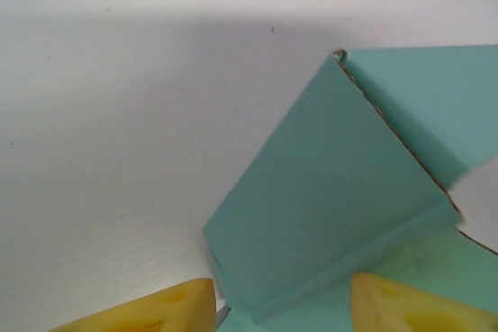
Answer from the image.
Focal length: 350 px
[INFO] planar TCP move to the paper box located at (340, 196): Right by 2cm, up by 2cm
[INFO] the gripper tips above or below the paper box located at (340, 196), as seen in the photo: Below
